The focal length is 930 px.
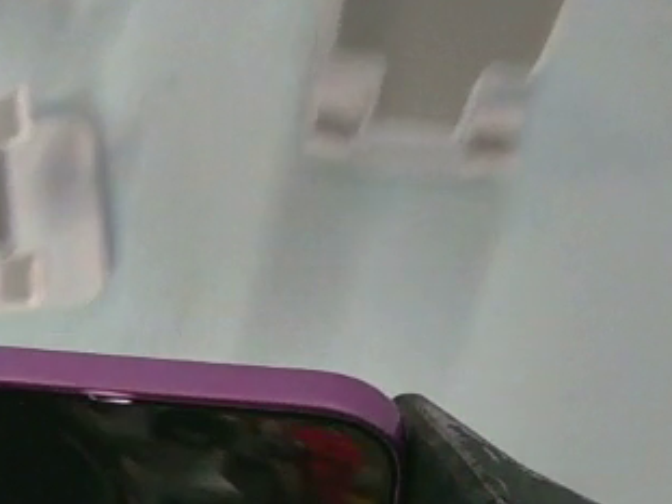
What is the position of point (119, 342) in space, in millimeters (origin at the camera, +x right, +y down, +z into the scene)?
(-76, 32, 319)

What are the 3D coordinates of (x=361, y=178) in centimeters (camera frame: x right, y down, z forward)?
(0.7, -2.6, 33.7)

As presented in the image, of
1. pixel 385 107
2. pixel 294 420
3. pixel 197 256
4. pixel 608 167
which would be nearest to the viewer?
pixel 294 420

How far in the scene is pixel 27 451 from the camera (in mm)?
137

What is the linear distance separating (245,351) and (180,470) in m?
0.184

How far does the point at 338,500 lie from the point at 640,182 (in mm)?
239

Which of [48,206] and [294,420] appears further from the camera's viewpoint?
[48,206]

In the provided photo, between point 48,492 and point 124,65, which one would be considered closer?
point 48,492

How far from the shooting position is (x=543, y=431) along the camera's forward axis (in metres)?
0.334

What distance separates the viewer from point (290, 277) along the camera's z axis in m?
0.330

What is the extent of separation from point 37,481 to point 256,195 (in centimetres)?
20.0

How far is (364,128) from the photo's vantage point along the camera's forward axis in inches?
12.33

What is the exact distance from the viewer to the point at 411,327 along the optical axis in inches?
13.11

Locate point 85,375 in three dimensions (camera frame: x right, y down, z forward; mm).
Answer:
(-38, 18, 135)

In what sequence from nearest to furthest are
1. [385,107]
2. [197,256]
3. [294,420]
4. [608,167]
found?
[294,420] < [385,107] < [197,256] < [608,167]

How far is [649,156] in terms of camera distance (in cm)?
35.1

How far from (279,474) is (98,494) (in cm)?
2.9

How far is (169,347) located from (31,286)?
67 mm

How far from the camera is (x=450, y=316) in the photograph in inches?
13.20

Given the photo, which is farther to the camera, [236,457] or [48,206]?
[48,206]

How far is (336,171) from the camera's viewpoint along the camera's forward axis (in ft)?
1.104

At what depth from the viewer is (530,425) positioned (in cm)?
33.4

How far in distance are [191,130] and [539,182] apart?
0.124 metres
